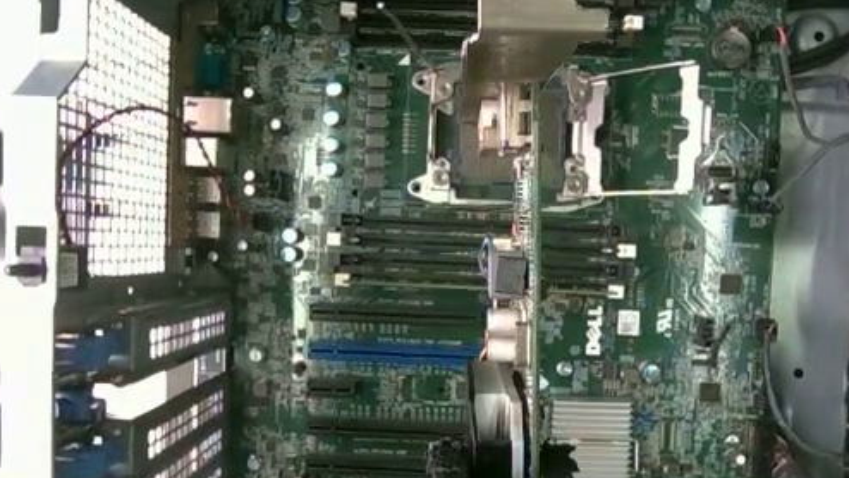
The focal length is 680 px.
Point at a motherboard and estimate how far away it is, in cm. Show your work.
Pixel: (373, 260)
Endpoints: (222, 249), (770, 244)
Span in pixels = √((770 - 222)² + (249 - 244)²) = 548 px
Real span ≈ 29.0 cm
Distance = focal length · real span / span in pixels = 680 · 29.0 / 548 = 36.0 cm
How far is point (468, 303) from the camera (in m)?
0.358
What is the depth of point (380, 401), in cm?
36.2
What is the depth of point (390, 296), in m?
0.359
